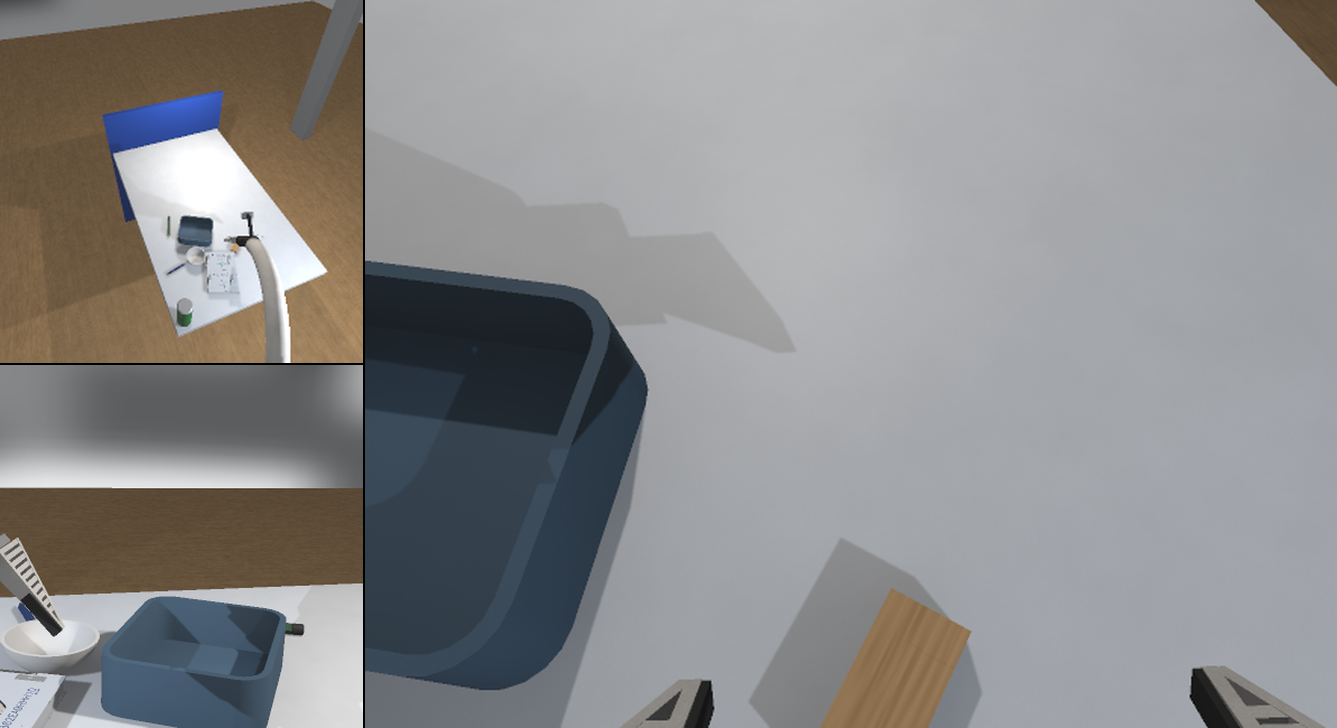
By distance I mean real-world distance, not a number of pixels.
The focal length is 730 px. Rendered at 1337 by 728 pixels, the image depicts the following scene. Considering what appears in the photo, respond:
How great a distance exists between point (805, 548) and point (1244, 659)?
0.14 meters

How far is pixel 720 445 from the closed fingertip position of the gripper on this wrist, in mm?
145

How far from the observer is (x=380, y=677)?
23.5 cm

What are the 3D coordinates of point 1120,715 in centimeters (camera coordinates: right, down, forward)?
(8.2, 10.7, 21.9)

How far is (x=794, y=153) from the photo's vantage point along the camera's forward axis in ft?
1.09

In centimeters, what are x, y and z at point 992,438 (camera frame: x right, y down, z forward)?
(5.2, 2.7, 26.3)

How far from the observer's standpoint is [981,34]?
36.7 centimetres

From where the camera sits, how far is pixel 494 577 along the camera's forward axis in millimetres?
245

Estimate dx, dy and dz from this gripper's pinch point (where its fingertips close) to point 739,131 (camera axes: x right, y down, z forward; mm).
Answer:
(-71, -171, 198)

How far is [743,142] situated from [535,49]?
0.13m

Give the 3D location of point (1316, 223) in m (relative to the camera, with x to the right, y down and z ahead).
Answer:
(0.198, -0.060, 0.303)

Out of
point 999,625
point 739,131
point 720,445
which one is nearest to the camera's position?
point 999,625

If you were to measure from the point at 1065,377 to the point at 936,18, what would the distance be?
0.21 metres

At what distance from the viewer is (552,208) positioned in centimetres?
32.3

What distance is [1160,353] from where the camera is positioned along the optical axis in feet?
0.91

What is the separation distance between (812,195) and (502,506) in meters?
0.17

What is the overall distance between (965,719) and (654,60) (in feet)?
1.06

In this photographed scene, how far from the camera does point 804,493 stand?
0.843 feet

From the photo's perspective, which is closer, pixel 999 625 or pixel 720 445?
pixel 999 625

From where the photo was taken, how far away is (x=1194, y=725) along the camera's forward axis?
0.712 feet

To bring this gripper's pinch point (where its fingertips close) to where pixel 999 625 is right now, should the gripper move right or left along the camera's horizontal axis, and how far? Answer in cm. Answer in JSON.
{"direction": "right", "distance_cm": 2.8}

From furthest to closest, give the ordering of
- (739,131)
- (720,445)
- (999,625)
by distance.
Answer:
(739,131) → (720,445) → (999,625)

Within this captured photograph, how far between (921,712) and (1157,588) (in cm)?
8.8

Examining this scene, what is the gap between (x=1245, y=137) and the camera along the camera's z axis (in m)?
0.33
